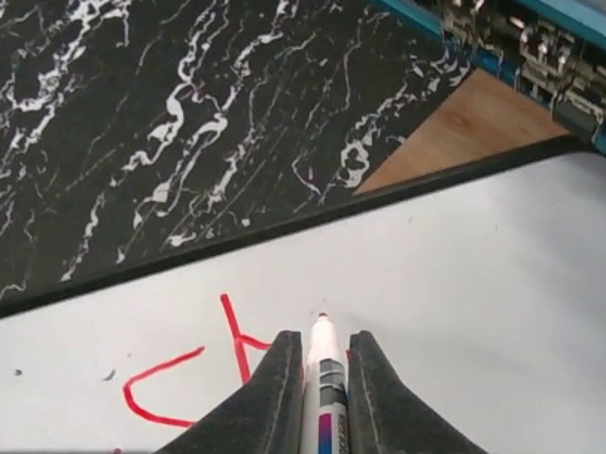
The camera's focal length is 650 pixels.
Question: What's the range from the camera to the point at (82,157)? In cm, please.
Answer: 56.6 centimeters

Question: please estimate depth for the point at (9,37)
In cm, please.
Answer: 65.3 centimeters

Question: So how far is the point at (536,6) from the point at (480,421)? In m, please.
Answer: 0.146 meters

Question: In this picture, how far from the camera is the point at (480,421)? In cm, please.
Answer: 23.2 centimeters

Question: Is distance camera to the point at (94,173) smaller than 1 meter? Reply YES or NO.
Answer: YES

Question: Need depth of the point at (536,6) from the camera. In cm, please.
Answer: 16.2 centimeters

